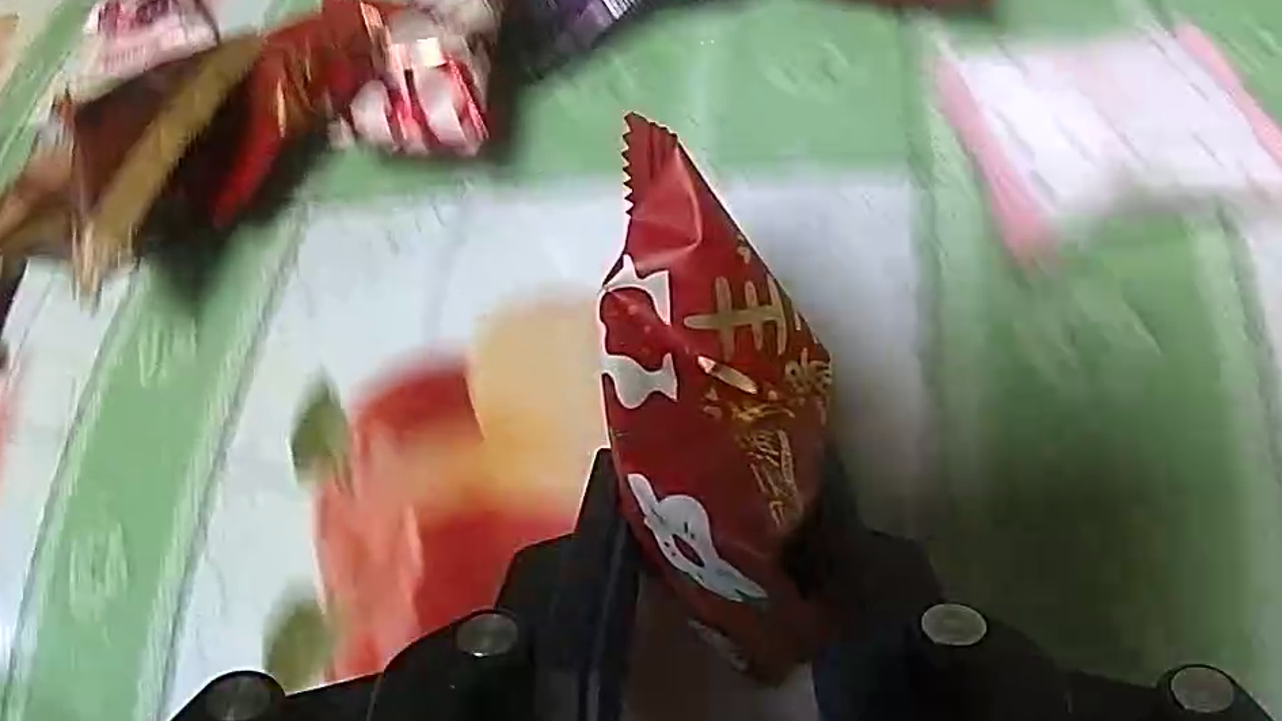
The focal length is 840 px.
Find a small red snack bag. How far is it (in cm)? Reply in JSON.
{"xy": [714, 367], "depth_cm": 9.7}
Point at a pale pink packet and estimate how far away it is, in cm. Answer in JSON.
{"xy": [1129, 122], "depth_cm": 13.3}
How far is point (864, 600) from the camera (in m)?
0.081
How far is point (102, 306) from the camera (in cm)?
18.8
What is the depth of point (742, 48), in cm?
18.7
